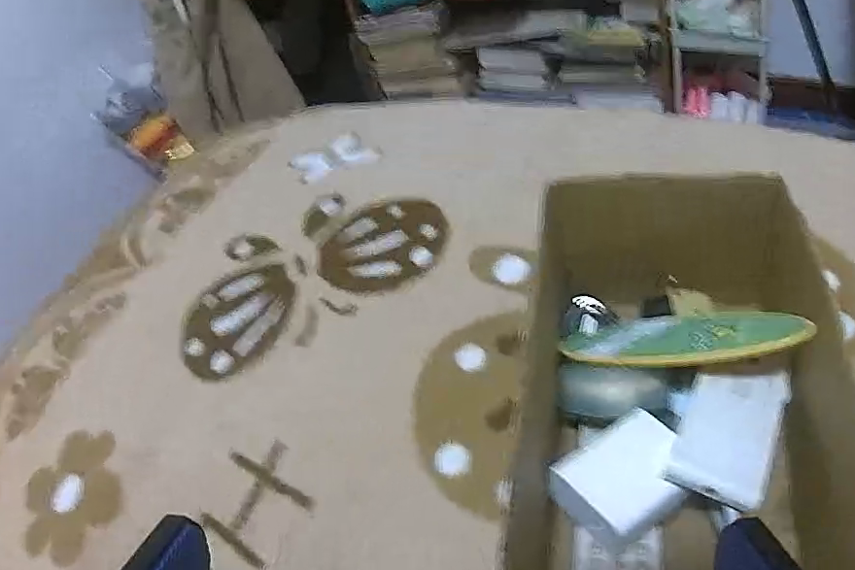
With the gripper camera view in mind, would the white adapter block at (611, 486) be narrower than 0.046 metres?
no
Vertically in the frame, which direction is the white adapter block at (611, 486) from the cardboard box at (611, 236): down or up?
down
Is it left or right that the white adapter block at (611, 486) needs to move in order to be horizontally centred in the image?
left
